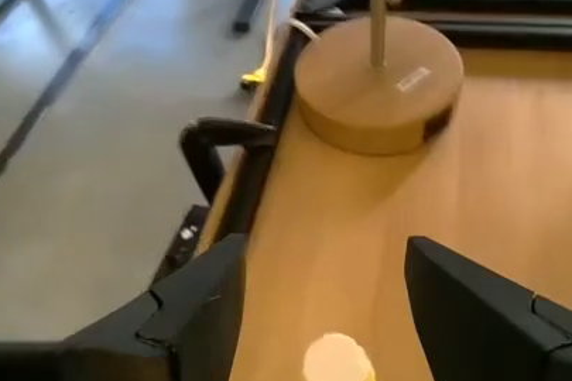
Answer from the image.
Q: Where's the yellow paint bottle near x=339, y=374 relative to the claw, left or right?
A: right
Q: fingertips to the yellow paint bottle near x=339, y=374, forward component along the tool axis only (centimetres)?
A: about 5.0cm
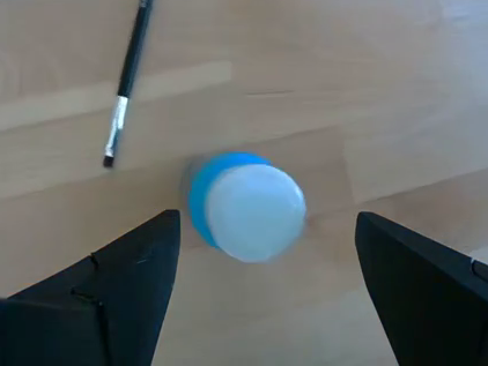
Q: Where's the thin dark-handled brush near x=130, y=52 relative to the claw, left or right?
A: left
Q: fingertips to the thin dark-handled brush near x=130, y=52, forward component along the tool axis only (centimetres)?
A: about 9.7cm
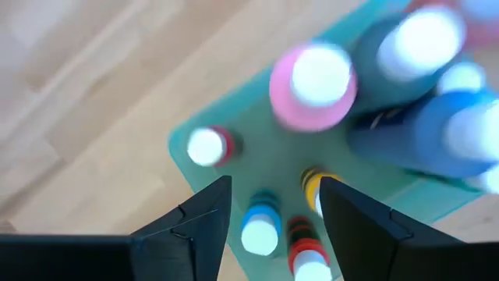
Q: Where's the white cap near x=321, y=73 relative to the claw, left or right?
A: right
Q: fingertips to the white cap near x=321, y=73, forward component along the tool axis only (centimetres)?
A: about 2.5cm
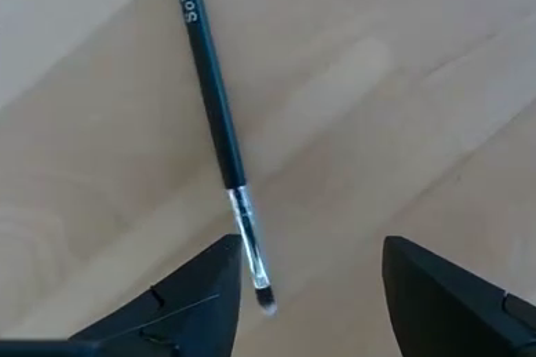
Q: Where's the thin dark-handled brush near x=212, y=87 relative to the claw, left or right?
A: left
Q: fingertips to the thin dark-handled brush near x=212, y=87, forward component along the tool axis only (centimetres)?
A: about 2.5cm
